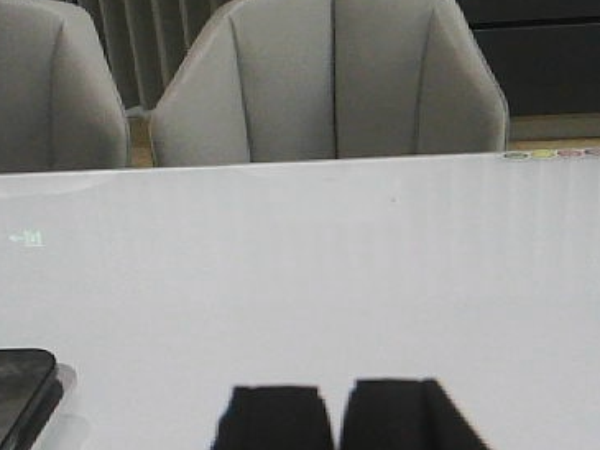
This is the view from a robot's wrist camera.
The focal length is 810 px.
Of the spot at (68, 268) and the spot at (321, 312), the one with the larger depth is the spot at (68, 268).
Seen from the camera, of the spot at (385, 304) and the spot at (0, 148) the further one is the spot at (0, 148).
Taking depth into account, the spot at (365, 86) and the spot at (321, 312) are 0.63 m apart.
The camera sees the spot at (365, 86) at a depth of 1.13 m.
